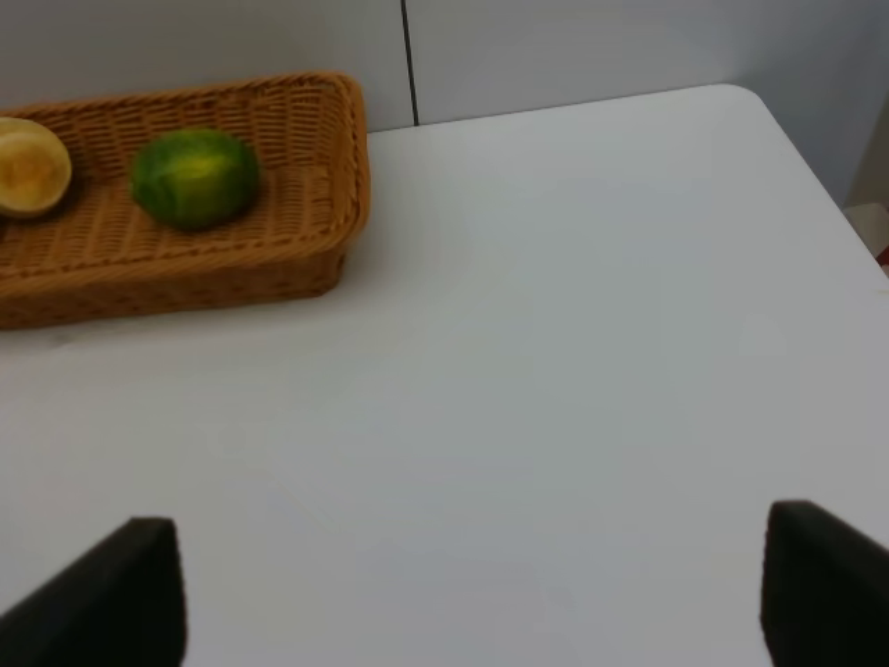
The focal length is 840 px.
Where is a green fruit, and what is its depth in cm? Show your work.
Position in the image: (196, 177)
Endpoints: (131, 179), (259, 179)
Apparent span = 259 - 131 = 128 px
Real span ~ 8.1 cm
Distance from the camera = focal length * real span / apparent span = 840 * 8.1 / 128 = 53.2 cm
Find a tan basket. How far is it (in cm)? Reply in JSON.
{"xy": [97, 260], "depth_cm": 49.6}
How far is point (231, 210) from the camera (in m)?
0.575
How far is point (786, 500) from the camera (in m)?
0.419
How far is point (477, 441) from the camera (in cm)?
45.5
